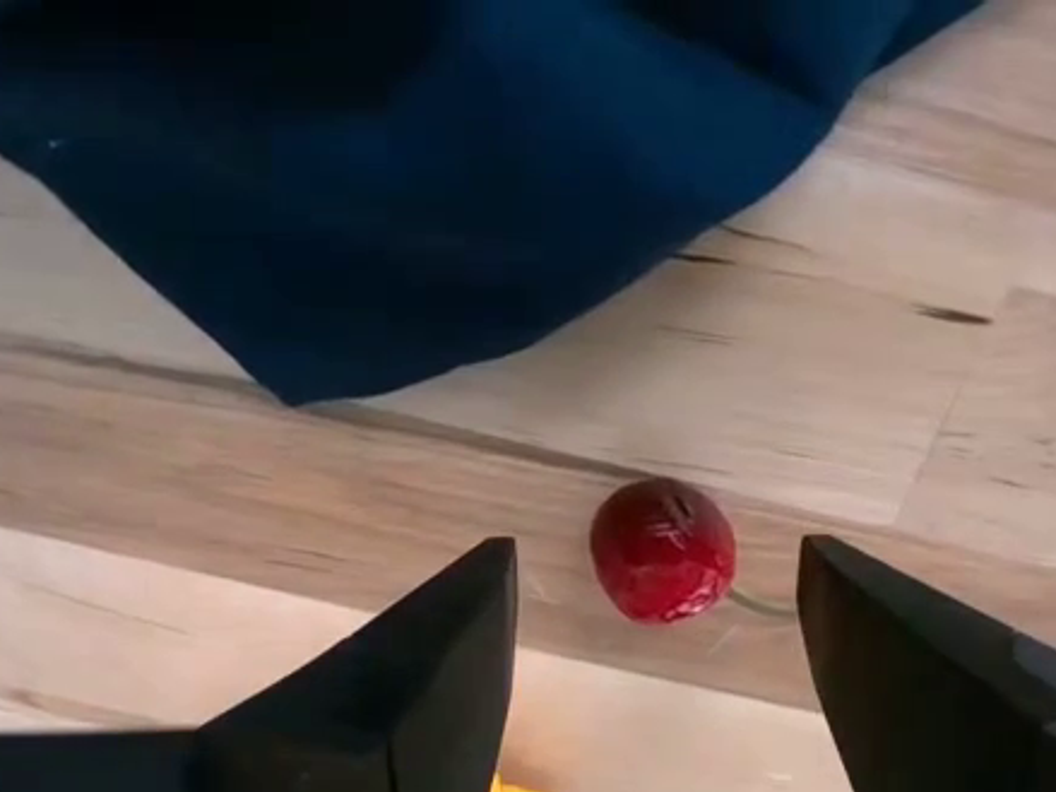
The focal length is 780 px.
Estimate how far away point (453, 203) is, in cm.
9.1
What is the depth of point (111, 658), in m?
0.160
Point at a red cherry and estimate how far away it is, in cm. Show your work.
Pixel: (662, 538)
Opposite edges: (595, 569), (729, 529)
Size in pixels = sqrt((729 - 595)**2 + (569 - 529)**2) = 140 px
Physical size ~ 2.2 cm
Distance from the camera = focal length * physical size / size in pixels = 780 * 2.2 / 140 = 12.3 cm
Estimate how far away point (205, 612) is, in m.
0.152
